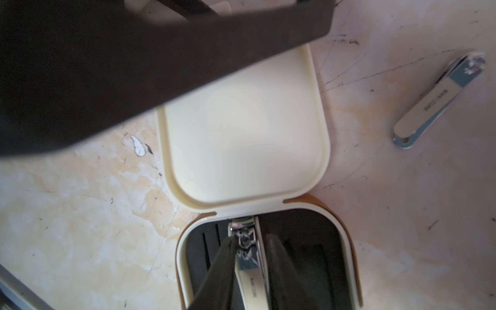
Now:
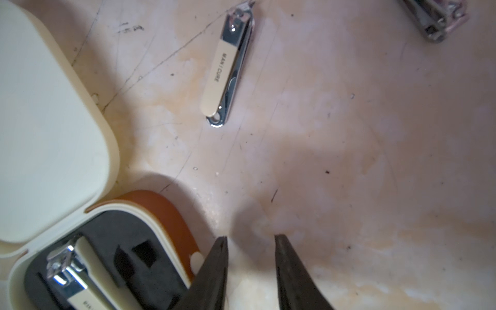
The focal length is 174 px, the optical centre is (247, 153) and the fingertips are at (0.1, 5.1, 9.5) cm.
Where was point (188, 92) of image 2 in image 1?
[382, 109]
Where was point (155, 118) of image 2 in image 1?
[342, 122]
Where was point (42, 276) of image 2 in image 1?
[205, 236]
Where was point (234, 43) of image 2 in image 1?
[462, 85]
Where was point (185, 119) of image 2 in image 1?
[370, 131]
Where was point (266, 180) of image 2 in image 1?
[430, 209]
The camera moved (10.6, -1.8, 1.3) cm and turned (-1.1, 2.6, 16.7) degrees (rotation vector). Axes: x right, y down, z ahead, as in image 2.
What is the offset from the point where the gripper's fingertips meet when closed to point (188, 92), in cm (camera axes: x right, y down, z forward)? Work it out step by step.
Same point in image 1: (382, 109)
Lens distortion: small
Corrected for the turn = (382, 109) rotated by (1.1, -2.6, -16.7) degrees = (353, 72)
Shift in x = 353 - 188 = 165 px
Pixels from centre = 353 - 247 = 106 px
Depth = (focal length * move right - pixels from centre * move ahead) / shift = (174 * 10.6 - 106 * 1.3) / 165 = (1844.4 - 137.8) / 165 = 1706.6 / 165 = 10.3 cm
Right of the camera ≈ -3.5 cm
Down from the camera ≈ -3.4 cm
From the fingertips = (right, down, depth) - fingertips = (-3.5, -3.4, 10.3) - (0.1, 5.1, 9.5) = (-3.6, -8.5, 0.8) cm
Between the fingers? no
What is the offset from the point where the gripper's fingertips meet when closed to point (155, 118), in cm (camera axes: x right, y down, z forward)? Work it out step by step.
Same point in image 1: (342, 122)
Lens distortion: small
Corrected for the turn = (342, 122) rotated by (1.1, -2.6, -16.7) degrees = (319, 95)
Shift in x = 319 - 155 = 164 px
Pixels from centre = 319 - 247 = 72 px
Depth = (focal length * move right - pixels from centre * move ahead) / shift = (174 * 10.6 - 72 * 1.3) / 164 = (1844.4 - 93.6) / 164 = 1750.8 / 164 = 10.7 cm
Right of the camera ≈ -5.7 cm
Down from the camera ≈ -2.0 cm
From the fingertips = (right, down, depth) - fingertips = (-5.7, -2.0, 10.7) - (0.1, 5.1, 9.5) = (-5.8, -7.1, 1.2) cm
Between the fingers? no
